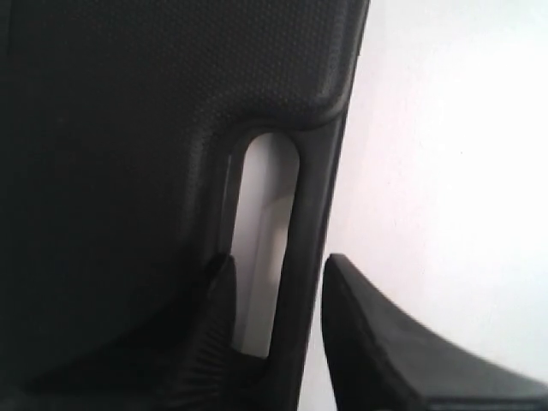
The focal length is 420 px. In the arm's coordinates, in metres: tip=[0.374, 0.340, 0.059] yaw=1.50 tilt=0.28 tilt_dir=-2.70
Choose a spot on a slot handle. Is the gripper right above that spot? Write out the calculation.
Slot handle: at (267, 240)
Going straight down, the gripper lands at: (288, 272)
Offset right in the image ~ -0.013 m
Offset up in the image ~ 0.003 m
Image right, in the arm's axes = (cos(yaw), sin(yaw)) = (cos(1.50), sin(1.50)) = (0.071, 0.997)
Image up, in the arm's axes = (-sin(yaw), cos(yaw)) = (-0.997, 0.071)
Move = offset right * image right + offset up * image up = -0.013 * (0.071, 0.997) + 0.003 * (-0.997, 0.071) = (-0.004, -0.013) m
Goal = tip + move = (0.374, 0.340) + (-0.004, -0.013) = (0.370, 0.327) m
Length of the move = sqrt((-0.004)**2 + (-0.013)**2) = 0.014 m
Lined up (within 0.02 m)? 0.014 < 0.02, so yes
